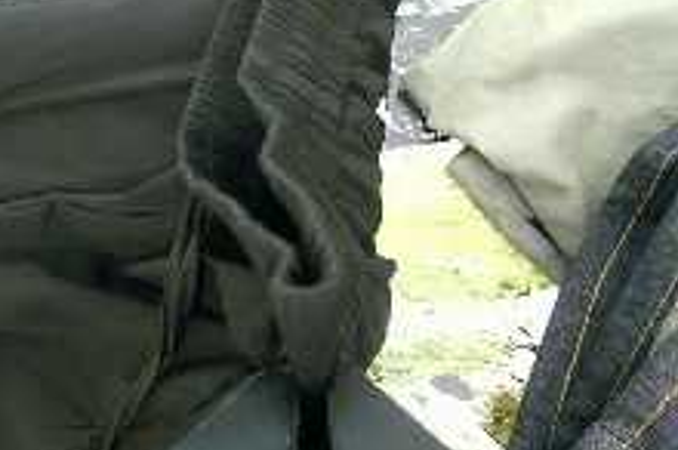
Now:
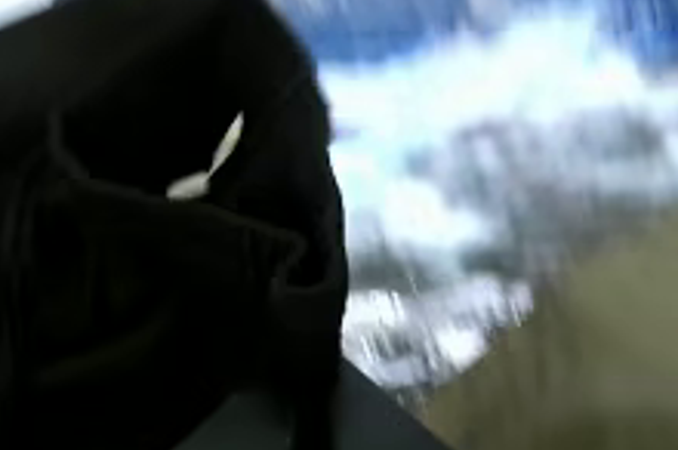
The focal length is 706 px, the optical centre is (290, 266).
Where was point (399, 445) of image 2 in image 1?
on the gripper
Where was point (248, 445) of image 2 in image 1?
on the gripper
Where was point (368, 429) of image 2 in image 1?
on the gripper
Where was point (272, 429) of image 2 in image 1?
on the gripper
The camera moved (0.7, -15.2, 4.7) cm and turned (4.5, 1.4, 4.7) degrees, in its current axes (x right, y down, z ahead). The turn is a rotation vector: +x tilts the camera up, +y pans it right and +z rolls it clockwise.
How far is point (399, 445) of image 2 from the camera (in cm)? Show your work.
Match in image 1: it moves with the camera, so can't triangulate
Estimated depth ~ 11.9 cm
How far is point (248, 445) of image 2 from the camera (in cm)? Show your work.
Match in image 1: it moves with the camera, so can't triangulate
Estimated depth ~ 11.4 cm
